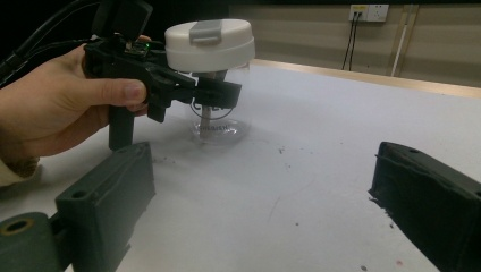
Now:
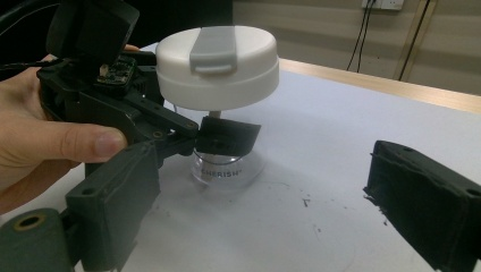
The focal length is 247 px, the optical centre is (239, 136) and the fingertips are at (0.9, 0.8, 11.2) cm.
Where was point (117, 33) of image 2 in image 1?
[139, 17]
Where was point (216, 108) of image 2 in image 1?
[207, 69]
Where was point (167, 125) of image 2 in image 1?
[173, 78]
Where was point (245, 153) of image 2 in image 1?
[232, 105]
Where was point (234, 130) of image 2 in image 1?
[221, 86]
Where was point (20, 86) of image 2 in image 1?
[70, 60]
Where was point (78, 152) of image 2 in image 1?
[114, 96]
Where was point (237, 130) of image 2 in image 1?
[223, 86]
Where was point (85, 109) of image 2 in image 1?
[117, 68]
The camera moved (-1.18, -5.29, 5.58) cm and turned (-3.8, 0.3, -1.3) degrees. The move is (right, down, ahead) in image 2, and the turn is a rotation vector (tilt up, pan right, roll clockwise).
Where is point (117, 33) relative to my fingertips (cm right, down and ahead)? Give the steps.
Match in image 1: (139, 17)
Lens distortion: small
With the camera's turn undone = (139, 17) rotated by (3.8, -0.3, 1.3) degrees = (137, -7)
Disparity in y = -7 - 33 = -40 px
Pixels from centre = -7 - 136 = -143 px
Depth = (focal length * move down - pixels from centre * move ahead) / disparity = (247 * (-5.29) - (-143) * 5.58) / (-40) = (-1306.63 - (-797.94)) / (-40) = -508.69 / (-40) = 12.7 cm
Right of the camera = (x - centre x) * depth / focal length = (117 - 239) * 12.7 / 247 = -6.3 cm
Down from the camera = (y - centre y) * depth / focal length = (33 - 136) * 12.7 / 247 = -5.3 cm
From the fingertips = (right, down, depth) - fingertips = (-6.3, -5.3, 12.7) - (0.9, 0.8, 11.2) = (-7.2, -6.1, 1.5) cm
Would closing now pinch that exact spot? no
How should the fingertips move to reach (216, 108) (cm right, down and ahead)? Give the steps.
Match in image 1: (207, 69)
Lens distortion: small
With the camera's turn undone = (207, 69) rotated by (3.8, -0.3, 1.3) degrees = (207, 50)
Disparity in y = 50 - 108 = -58 px
Pixels from centre = 50 - 136 = -86 px
Depth = (focal length * move down - pixels from centre * move ahead) / disparity = (247 * (-5.29) - (-86) * 5.58) / (-58) = (-1306.63 - (-479.88)) / (-58) = -826.75 / (-58) = 14.3 cm
Right of the camera = (x - centre x) * depth / focal length = (216 - 239) * 14.3 / 247 = -1.3 cm
Down from the camera = (y - centre y) * depth / focal length = (108 - 136) * 14.3 / 247 = -1.6 cm
From the fingertips = (right, down, depth) - fingertips = (-1.3, -1.6, 14.3) - (0.9, 0.8, 11.2) = (-2.2, -2.4, 3.1) cm
Would closing now pinch that exact spot? no
